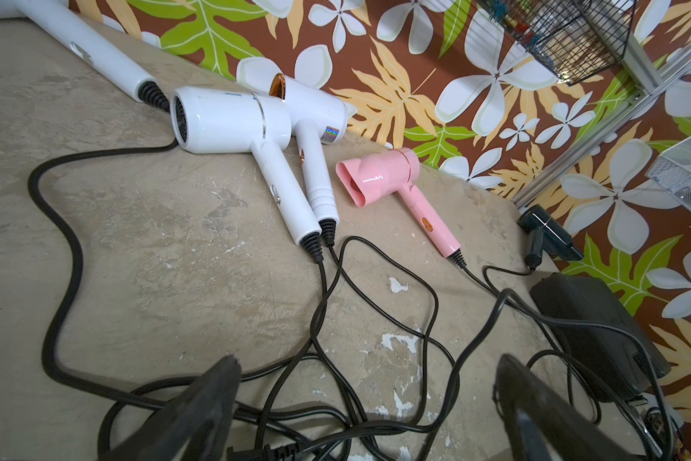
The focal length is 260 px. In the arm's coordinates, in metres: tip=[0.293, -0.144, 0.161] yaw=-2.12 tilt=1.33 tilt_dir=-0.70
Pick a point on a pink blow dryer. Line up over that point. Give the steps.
Pink blow dryer: at (377, 174)
Where the gripper would land: (268, 442)
Gap right in the picture ≈ 0.065 m
Gap up in the picture ≈ 0.289 m
Picture right, in the arm's axes = (cos(yaw), sin(yaw)) = (cos(-2.12), sin(-2.12)) = (-0.522, -0.853)
Picture up, in the arm's axes = (-sin(yaw), cos(yaw)) = (0.853, -0.522)
Move = gap right · picture right + gap up · picture up = 0.065 · (-0.522, -0.853) + 0.289 · (0.853, -0.522) = (0.213, -0.206) m
Target = tip + move = (0.293, -0.144) + (0.213, -0.206) = (0.506, -0.350) m
Distance to move = √(0.213² + (-0.206)²) = 0.296 m
Lined up to begin with (within 0.02 m)? 0.296 ≥ 0.02, so no
